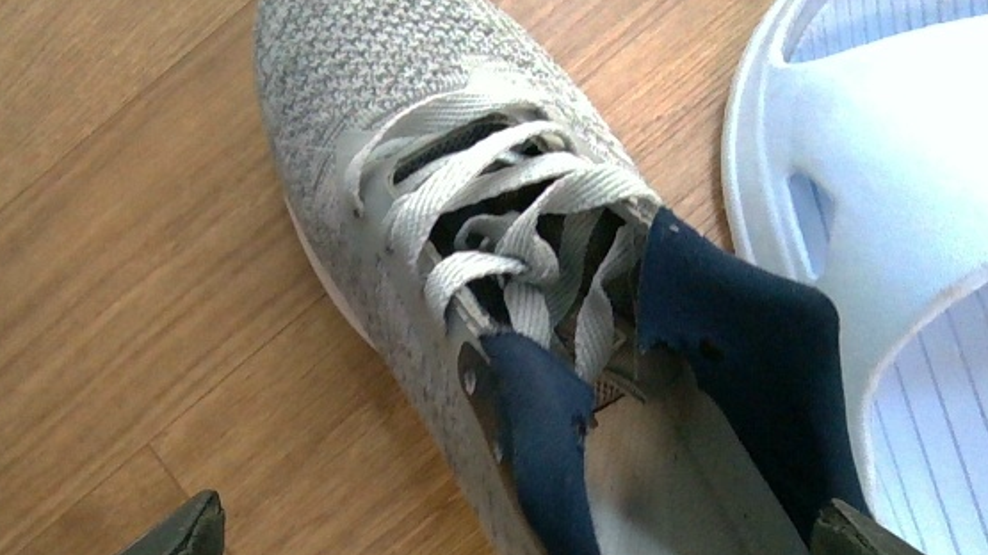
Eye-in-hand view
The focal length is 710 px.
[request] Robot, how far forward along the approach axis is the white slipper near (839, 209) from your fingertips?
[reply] 9.4cm
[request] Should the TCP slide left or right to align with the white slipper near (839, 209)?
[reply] Right
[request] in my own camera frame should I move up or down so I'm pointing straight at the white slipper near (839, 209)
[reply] Up
